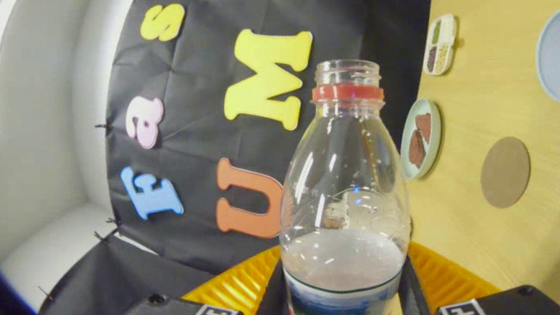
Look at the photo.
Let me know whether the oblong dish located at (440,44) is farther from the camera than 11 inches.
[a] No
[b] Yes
[b]
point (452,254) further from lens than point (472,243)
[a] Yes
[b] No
[a]
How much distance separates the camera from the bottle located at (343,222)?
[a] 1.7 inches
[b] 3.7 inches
[b]
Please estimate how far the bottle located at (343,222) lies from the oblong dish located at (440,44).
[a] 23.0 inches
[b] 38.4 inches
[a]
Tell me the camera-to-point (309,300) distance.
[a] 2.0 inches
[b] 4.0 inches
[b]
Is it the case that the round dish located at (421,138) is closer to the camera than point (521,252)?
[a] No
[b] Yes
[a]
